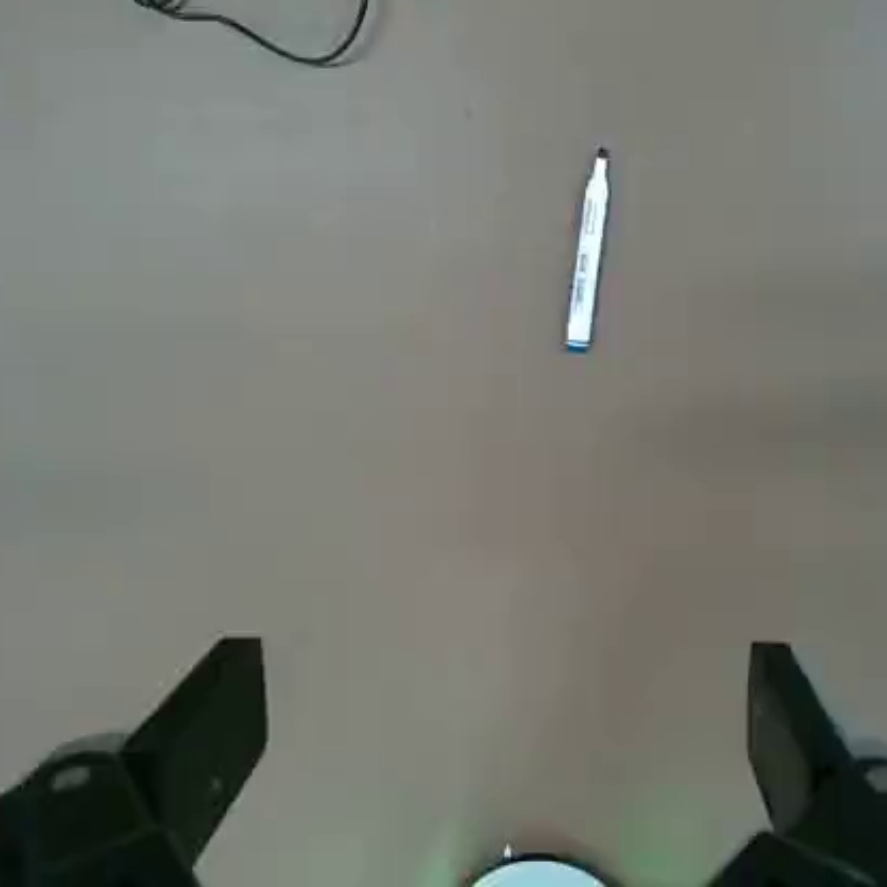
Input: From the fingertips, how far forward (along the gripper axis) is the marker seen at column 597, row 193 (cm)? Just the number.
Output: 42.3
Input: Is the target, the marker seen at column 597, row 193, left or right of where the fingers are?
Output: right
